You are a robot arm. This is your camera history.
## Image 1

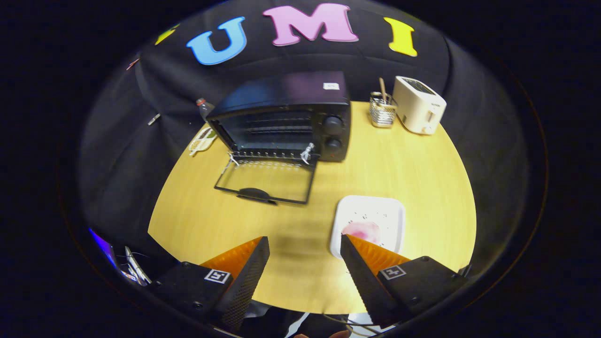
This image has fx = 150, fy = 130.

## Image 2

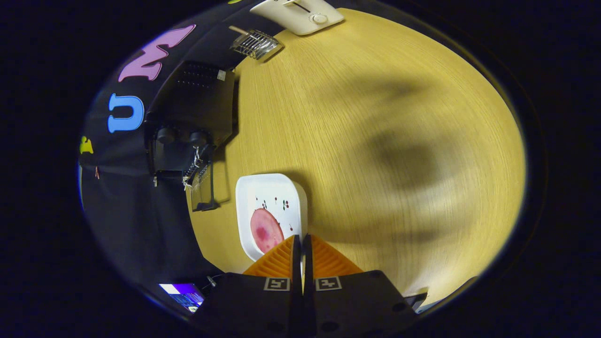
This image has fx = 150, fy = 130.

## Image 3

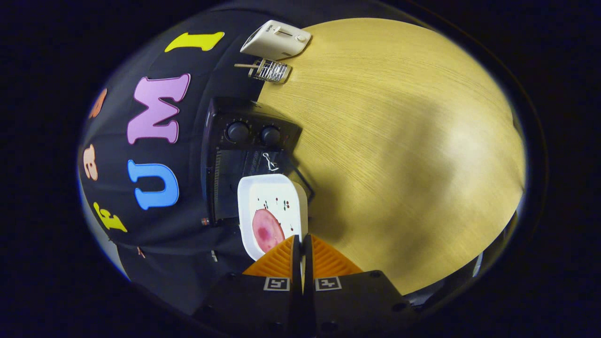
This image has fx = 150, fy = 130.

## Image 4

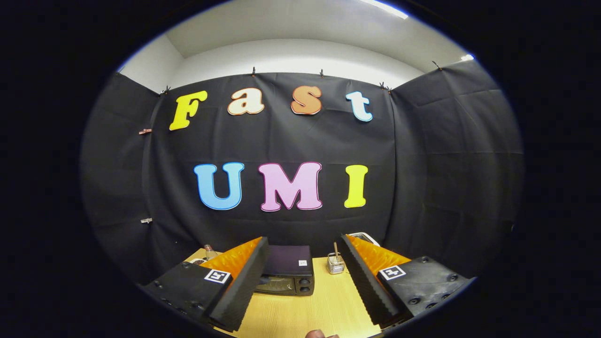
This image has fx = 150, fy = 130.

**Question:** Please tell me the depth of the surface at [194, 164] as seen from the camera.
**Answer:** 74.5 cm

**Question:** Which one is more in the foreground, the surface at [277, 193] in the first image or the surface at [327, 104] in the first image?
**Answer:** the surface at [327, 104] in the first image

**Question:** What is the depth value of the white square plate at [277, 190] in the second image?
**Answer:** 18.9 cm

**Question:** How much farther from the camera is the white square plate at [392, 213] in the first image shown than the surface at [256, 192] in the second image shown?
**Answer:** 6.5 cm

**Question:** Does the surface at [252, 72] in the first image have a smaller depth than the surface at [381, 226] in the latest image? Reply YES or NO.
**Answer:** YES

